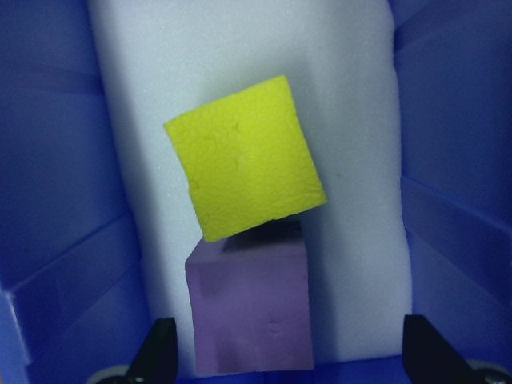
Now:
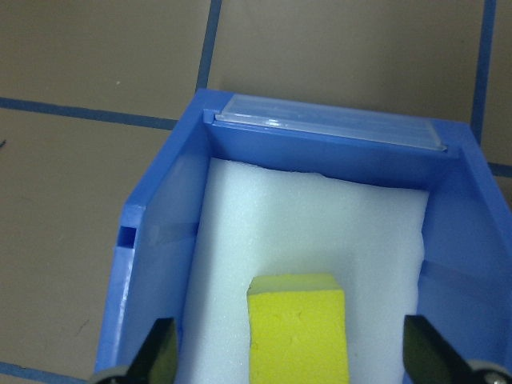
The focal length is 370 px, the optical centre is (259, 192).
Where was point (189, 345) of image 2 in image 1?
[144, 223]
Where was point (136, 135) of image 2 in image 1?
out of view
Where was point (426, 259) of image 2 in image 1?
[397, 27]
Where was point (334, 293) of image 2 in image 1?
[275, 83]
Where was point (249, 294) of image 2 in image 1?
[166, 123]
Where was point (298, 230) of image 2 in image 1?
[227, 42]
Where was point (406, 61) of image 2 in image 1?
out of view
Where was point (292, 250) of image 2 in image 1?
[227, 71]
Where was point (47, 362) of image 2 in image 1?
hidden
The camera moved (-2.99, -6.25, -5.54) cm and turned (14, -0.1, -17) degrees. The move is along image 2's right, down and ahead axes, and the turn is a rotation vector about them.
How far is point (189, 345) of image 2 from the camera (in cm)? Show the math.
Same point in image 1: (144, 223)
Lens distortion: small
Corrected for the turn = (144, 223) rotated by (-14, 0.1, 17) degrees = (122, 279)
Shift in x = 122 − 189 = -67 px
Pixels from centre = 122 − 259 = -137 px
Depth = (focal length × move right − pixels from centre × move ahead) ÷ shift = (370 × (-2.99) − (-137) × (-5.54)) ÷ (-67) = (-1106.3 − 758.98) ÷ (-67) = -1865.28 ÷ (-67) = 27.8 cm
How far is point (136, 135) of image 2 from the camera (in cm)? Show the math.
Same point in image 1: out of view, so can't triangulate
Depth ≈ 32.7 cm
